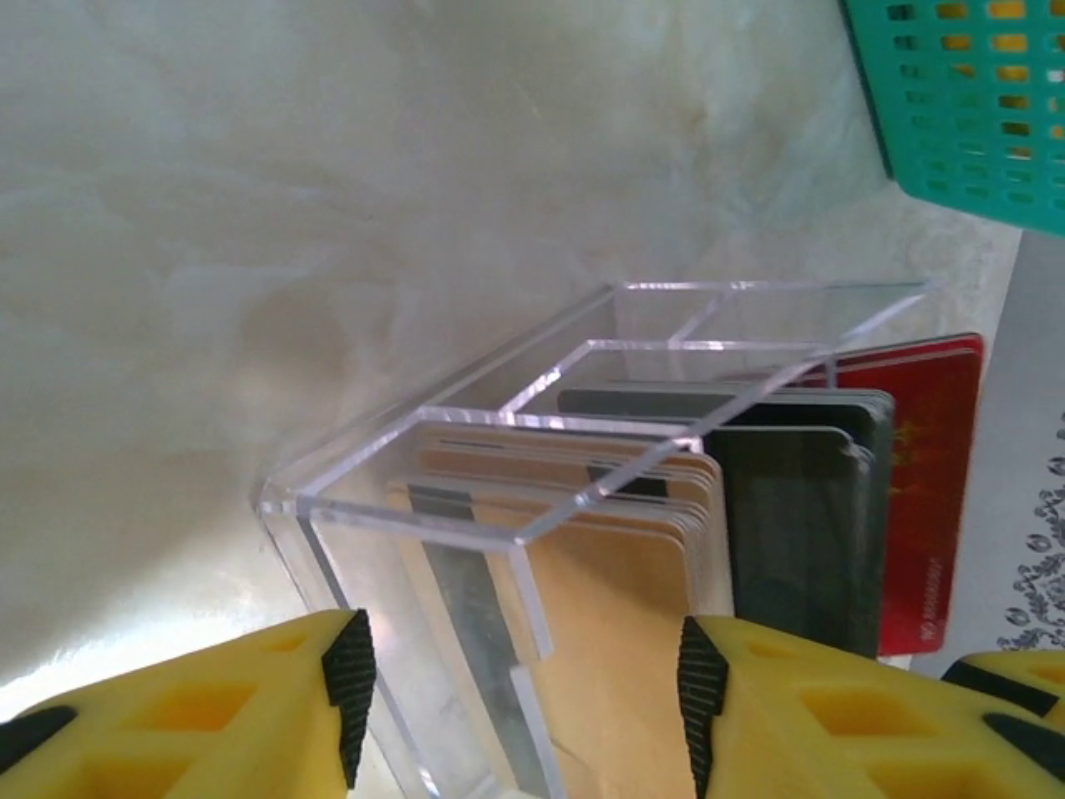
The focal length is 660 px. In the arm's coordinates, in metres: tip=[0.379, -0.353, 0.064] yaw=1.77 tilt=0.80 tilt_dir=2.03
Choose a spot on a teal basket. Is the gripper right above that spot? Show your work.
Teal basket: at (962, 75)
Going straight down, the gripper lands at: (359, 539)
Error right in the picture ~ 0.183 m
Error up in the picture ~ 0.102 m
Picture right, in the arm's axes = (cos(yaw), sin(yaw)) = (cos(1.77), sin(1.77)) = (-0.198, 0.980)
Picture up, in the arm's axes = (-sin(yaw), cos(yaw)) = (-0.980, -0.198)
Move = error right * picture right + error up * picture up = 0.183 * (-0.198, 0.980) + 0.102 * (-0.980, -0.198) = (-0.136, 0.159) m
Goal = tip + move = (0.379, -0.353) + (-0.136, 0.159) = (0.243, -0.194) m
Distance to move = sqrt((-0.136)**2 + 0.159**2) = 0.209 m
Lined up (within 0.02 m)? 0.209 >= 0.02, so no
